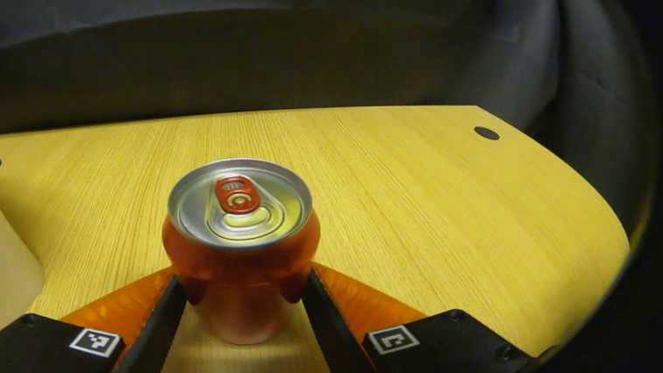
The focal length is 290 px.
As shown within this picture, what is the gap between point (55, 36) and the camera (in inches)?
6.68

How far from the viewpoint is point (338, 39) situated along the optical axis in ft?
1.161

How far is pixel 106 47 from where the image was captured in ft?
0.741

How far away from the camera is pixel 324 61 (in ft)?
1.240

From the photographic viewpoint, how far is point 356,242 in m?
0.228

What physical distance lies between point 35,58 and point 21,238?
281 mm

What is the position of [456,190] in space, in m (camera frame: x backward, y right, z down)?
(-0.312, 0.151, 0.010)

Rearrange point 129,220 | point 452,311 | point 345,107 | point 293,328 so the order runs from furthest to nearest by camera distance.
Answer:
point 345,107, point 129,220, point 293,328, point 452,311

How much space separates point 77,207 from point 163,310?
20.8cm

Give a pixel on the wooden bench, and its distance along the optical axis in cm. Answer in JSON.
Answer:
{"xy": [444, 210], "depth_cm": 27.8}

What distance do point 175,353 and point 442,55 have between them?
59.7 centimetres

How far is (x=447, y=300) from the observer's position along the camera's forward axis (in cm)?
18.8

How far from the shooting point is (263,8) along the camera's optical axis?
282 millimetres

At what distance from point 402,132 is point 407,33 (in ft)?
0.615

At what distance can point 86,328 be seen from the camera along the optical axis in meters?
0.055

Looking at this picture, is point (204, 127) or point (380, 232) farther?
point (204, 127)

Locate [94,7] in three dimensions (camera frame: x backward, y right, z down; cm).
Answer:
(-17.7, -26.9, -24.7)
